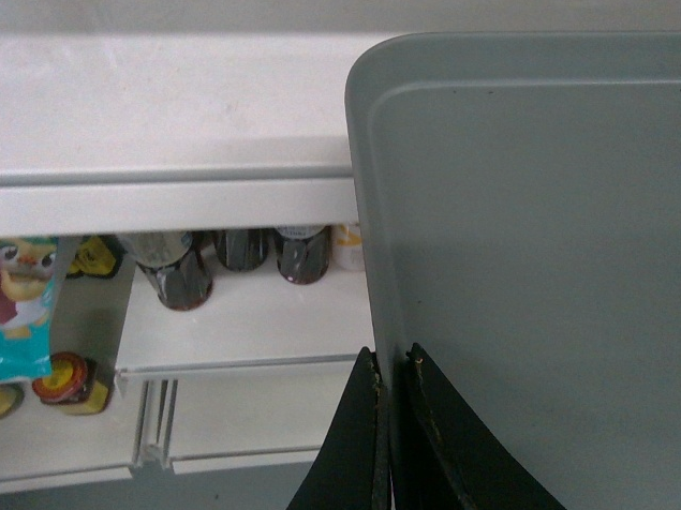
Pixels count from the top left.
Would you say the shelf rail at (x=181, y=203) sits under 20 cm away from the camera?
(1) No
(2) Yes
(1)
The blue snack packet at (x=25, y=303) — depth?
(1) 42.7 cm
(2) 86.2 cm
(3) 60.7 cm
(1)
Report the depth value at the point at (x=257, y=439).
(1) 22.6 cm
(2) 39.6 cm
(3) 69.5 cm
(3)
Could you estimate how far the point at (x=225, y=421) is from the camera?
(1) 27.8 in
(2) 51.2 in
(1)
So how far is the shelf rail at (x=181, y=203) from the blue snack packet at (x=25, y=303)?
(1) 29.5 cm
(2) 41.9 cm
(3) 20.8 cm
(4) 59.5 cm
(1)
